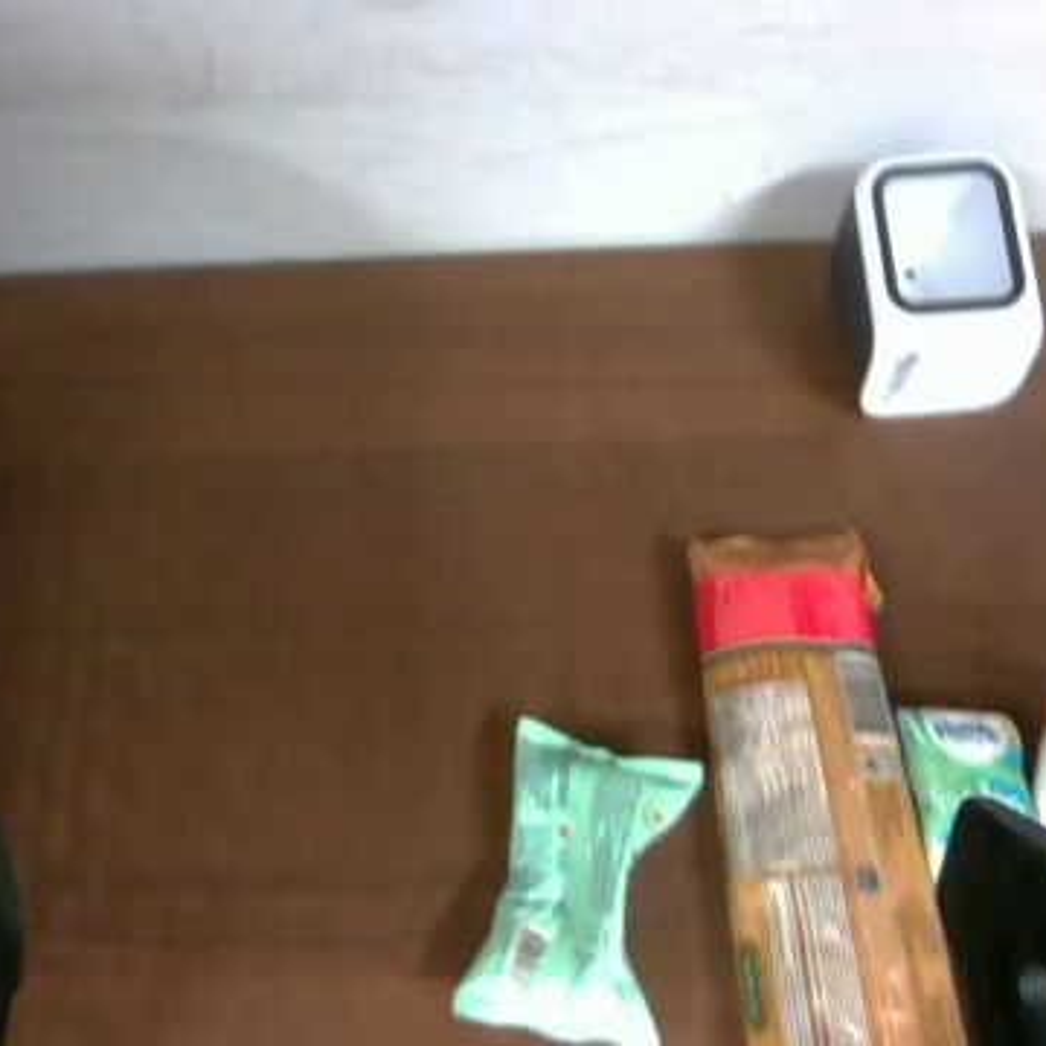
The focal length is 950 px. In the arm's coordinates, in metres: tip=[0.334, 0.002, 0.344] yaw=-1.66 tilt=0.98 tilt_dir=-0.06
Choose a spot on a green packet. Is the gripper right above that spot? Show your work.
Green packet: pixel (963, 751)
Going straight down, the gripper lands at: (526, 1023)
Offset right in the picture ≈ 0.199 m
Offset up in the picture ≈ 0.107 m
Picture right, in the arm's axes = (cos(yaw), sin(yaw)) = (cos(-1.66), sin(-1.66)) = (-0.089, -0.996)
Picture up, in the arm's axes = (-sin(yaw), cos(yaw)) = (0.996, -0.089)
Move = offset right × picture right + offset up × picture up = 0.199 × (-0.089, -0.996) + 0.107 × (0.996, -0.089) = (0.089, -0.208) m
Target = tip + move = (0.334, 0.002) + (0.089, -0.208) = (0.423, -0.206) m
Distance to move = √(0.089² + (-0.208)²) = 0.226 m
Lined up (within 0.02 m)? 0.226 ≥ 0.02, so no
